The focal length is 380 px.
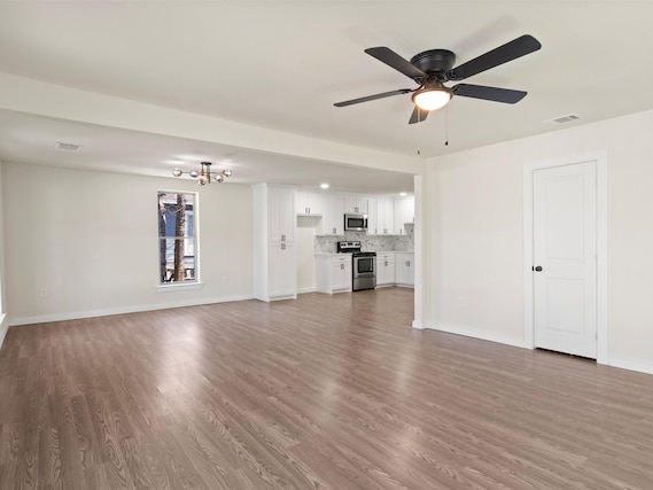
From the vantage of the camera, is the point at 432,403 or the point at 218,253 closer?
the point at 432,403

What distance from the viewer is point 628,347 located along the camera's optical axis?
3697 millimetres

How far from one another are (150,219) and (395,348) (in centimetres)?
501

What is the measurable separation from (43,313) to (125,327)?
153 cm

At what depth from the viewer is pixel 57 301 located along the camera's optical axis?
606 centimetres

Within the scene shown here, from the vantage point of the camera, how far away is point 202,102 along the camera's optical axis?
10.5 ft

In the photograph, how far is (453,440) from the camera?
7.99ft

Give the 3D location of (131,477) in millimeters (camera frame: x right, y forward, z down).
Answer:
(-1087, 2104, 1299)

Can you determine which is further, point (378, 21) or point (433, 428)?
point (433, 428)

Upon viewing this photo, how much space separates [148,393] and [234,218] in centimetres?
505

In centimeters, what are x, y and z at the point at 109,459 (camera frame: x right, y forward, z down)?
(-131, 228, 130)

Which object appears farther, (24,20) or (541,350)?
(541,350)

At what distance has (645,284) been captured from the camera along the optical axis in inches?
141

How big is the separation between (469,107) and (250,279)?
6.01 metres

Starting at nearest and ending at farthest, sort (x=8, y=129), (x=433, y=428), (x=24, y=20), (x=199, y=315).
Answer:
1. (x=24, y=20)
2. (x=433, y=428)
3. (x=8, y=129)
4. (x=199, y=315)

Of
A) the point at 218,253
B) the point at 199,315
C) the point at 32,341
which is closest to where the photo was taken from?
the point at 32,341

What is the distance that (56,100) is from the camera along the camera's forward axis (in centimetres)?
283

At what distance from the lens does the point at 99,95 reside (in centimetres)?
298

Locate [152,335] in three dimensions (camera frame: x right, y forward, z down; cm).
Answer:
(-237, 513, 123)

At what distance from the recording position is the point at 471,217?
502 centimetres

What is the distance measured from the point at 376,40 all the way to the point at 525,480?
2.61 meters

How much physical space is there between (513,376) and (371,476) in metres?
2.11

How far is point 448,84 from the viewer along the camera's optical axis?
9.44 ft
